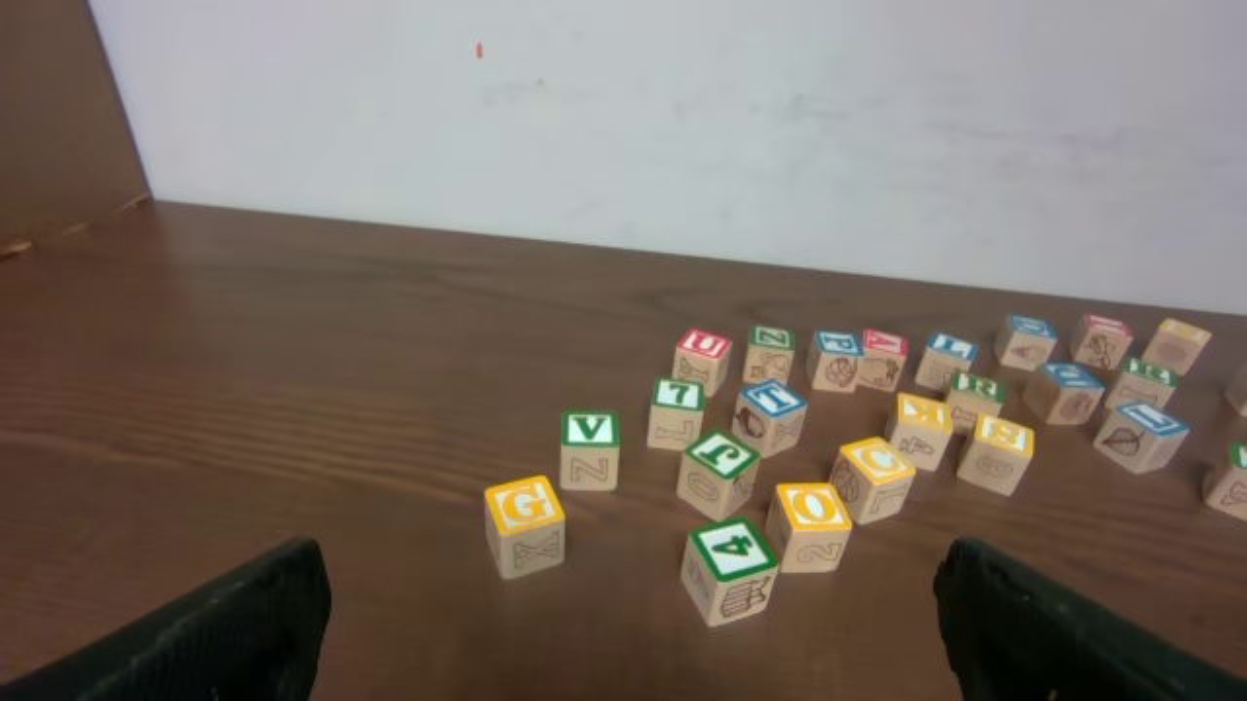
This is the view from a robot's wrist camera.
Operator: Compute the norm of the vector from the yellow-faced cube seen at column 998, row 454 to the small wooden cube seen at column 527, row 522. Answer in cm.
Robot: 26.1 cm
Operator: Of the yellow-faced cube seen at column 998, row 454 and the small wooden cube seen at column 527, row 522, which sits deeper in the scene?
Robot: the yellow-faced cube
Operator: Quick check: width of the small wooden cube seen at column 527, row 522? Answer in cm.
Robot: 3.4 cm
